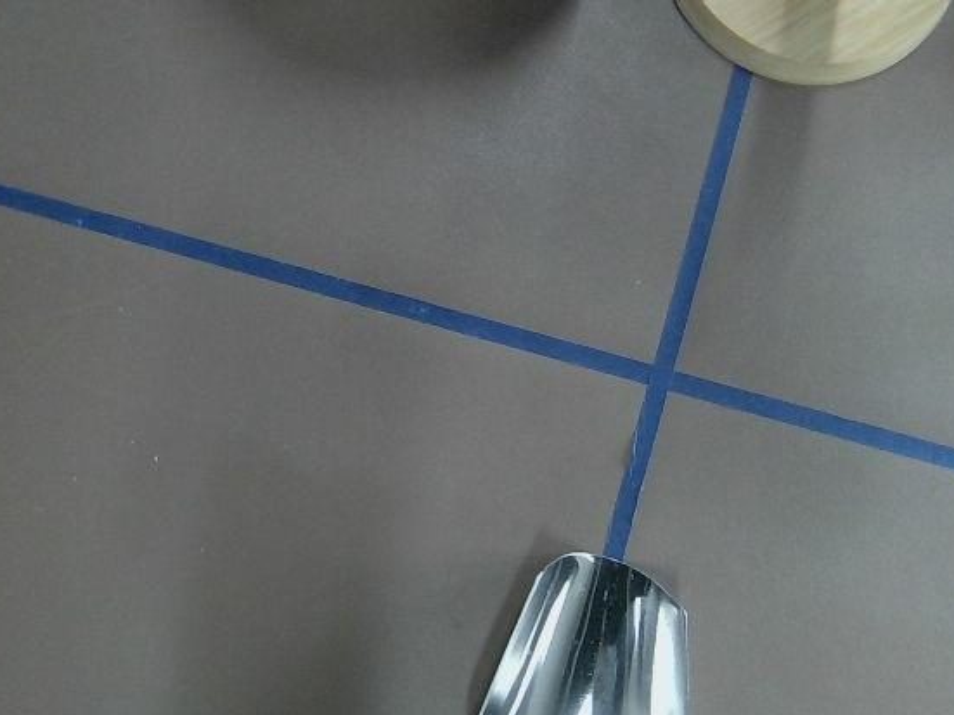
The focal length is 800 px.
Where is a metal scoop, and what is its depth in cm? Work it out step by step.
Pixel: (580, 710)
Endpoints: (487, 691), (688, 691)
Size in pixels = 688 − 487 = 201 px
Real size ≈ 9.1 cm
Depth = focal length × real size / size in pixels = 800 × 9.1 / 201 = 36.2 cm
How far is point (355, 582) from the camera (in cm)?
37.6
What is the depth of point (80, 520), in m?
0.38
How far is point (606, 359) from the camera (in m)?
0.38
